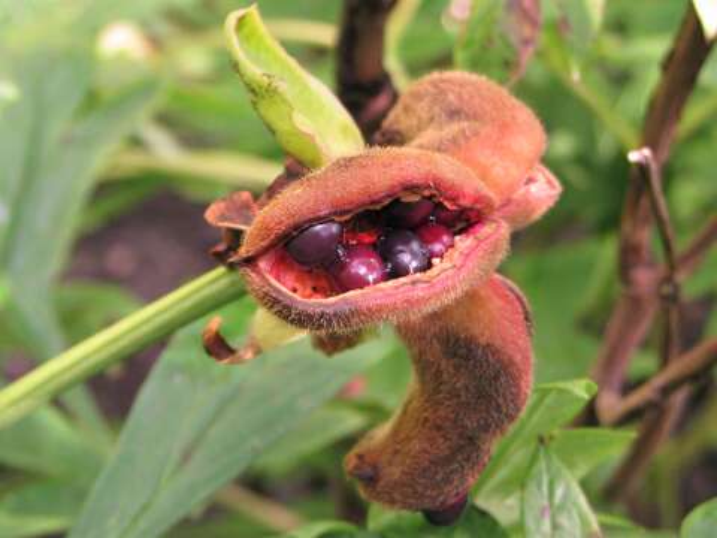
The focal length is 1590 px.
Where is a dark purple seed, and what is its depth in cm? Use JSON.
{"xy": [315, 244], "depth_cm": 21.3}
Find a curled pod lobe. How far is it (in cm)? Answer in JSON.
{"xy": [450, 401], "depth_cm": 22.6}
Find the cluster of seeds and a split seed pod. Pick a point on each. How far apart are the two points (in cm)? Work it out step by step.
Cluster of seeds: at (378, 242), depth ≈ 22.0 cm
Split seed pod: at (424, 305), depth ≈ 20.8 cm
Offset across the image ≈ 1.0 cm
Depth offset = 22.0 − 20.8 = 1.2 cm
Distance = √(offset across the image² + depth offset²) = √(1.0² + 1.2²) = 1.6 cm
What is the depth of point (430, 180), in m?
0.212
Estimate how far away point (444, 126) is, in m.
0.237
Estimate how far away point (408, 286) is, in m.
0.208
